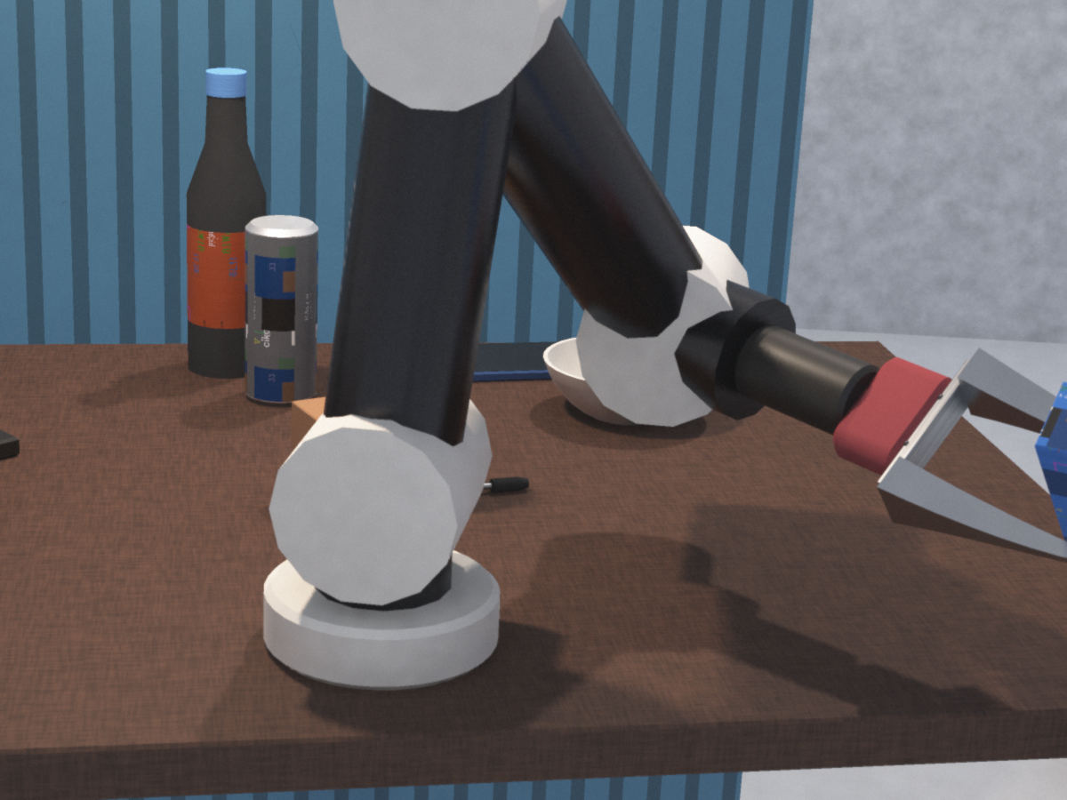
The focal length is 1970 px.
d(the plug near 507,484, the can near 281,309) ... 23.8 cm.
Euclidean the point at 411,440–the bottle near 220,230 ... 52.4 cm.
the can near 281,309 depth (from camera) ... 142.8 cm.
the plug near 507,484 range from camera ... 130.8 cm.
